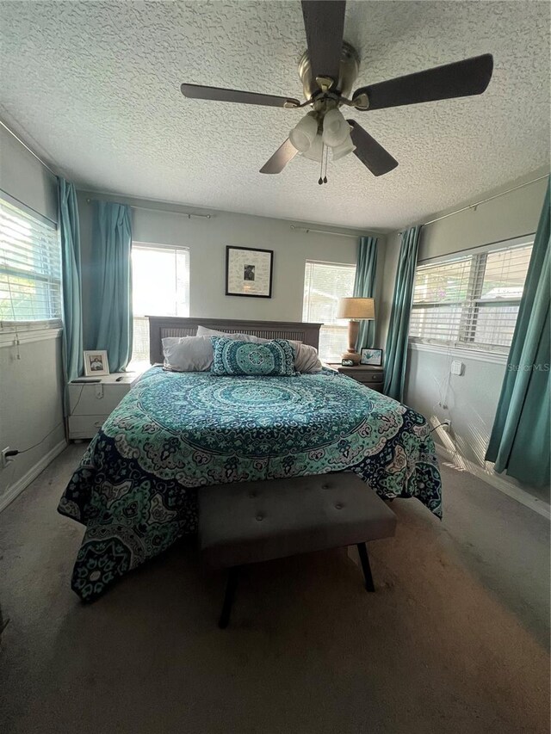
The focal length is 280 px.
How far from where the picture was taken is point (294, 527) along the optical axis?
1.16m

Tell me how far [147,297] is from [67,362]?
1.06 meters

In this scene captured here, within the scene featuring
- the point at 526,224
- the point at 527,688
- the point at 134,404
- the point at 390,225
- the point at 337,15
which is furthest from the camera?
the point at 390,225

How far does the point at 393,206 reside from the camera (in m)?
2.90

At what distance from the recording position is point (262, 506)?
1248mm

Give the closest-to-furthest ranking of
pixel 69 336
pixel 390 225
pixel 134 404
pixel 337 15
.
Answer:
pixel 337 15
pixel 134 404
pixel 69 336
pixel 390 225

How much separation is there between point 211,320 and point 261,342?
84 centimetres

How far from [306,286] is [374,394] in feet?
6.84

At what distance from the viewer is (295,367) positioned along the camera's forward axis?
2.81 m

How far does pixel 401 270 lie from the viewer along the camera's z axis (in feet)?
11.1

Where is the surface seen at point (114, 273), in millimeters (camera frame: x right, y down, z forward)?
(-1686, -980, 2949)

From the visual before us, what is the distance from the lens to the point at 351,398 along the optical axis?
6.31 ft

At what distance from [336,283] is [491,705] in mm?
3630

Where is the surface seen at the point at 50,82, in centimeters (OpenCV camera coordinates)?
(-120, -151, 150)

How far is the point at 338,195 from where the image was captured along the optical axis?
2707 mm

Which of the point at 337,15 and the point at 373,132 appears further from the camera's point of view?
the point at 373,132

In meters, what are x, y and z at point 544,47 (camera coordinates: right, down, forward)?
(1.15, -1.36, 1.20)

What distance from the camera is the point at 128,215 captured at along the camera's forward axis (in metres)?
2.95

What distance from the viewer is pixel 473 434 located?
2600 mm

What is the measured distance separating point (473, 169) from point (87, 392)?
3784mm

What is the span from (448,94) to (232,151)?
1.47 meters

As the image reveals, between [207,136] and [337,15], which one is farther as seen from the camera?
[207,136]

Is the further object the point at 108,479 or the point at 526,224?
the point at 526,224
